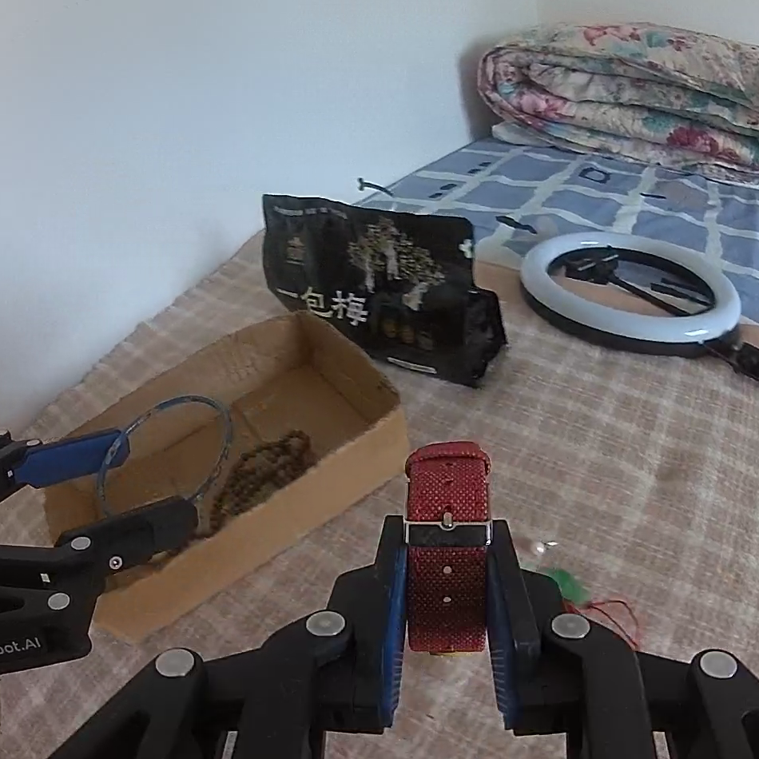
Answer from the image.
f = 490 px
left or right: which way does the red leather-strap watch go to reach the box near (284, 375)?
Left.
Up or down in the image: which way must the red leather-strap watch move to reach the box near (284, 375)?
Up.
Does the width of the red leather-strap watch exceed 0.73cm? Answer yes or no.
Yes.
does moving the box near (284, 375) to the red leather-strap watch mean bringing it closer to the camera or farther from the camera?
Closer.
